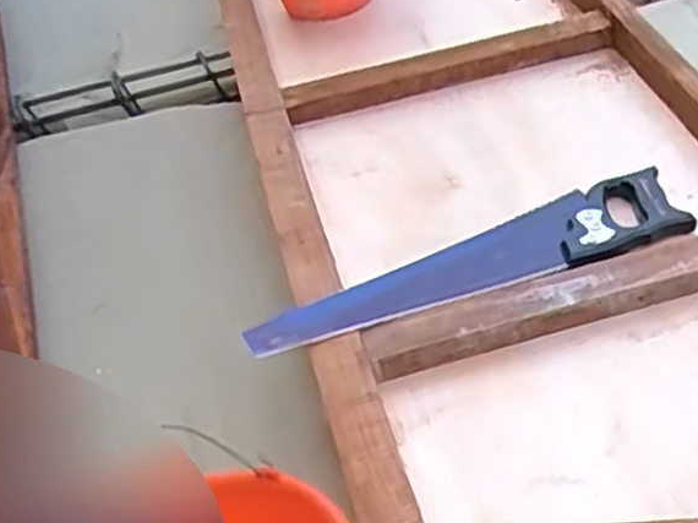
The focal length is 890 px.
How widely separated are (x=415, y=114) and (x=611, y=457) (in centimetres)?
66.2

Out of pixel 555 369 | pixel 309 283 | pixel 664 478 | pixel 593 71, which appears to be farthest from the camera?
pixel 593 71

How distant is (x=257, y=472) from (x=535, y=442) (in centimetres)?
26.8

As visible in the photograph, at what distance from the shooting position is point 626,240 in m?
1.012

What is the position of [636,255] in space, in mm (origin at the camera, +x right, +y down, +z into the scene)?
(328, -8, 984)

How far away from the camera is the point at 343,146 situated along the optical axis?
4.259 ft

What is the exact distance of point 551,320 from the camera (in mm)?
927

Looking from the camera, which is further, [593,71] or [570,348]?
[593,71]

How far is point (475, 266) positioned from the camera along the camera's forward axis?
3.276 feet

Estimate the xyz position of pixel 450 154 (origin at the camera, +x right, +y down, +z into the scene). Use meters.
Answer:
(0.139, -0.142, 1.213)

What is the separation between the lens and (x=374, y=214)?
118.6cm

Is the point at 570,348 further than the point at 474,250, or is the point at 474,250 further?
the point at 474,250

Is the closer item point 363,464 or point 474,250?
point 363,464

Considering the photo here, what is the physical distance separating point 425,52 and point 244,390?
0.654 m

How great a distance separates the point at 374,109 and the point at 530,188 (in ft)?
0.988

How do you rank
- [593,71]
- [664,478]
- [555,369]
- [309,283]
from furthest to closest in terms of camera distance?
[593,71] > [309,283] > [555,369] > [664,478]

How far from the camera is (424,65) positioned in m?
1.378

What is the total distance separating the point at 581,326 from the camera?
92.8cm

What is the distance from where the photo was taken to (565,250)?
3.284 ft

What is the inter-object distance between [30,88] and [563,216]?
1.005 metres

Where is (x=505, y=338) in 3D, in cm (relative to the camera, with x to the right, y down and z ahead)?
(16.6, 8.2, 92.7)

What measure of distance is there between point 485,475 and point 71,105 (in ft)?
3.523

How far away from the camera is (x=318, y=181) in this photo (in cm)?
125.9
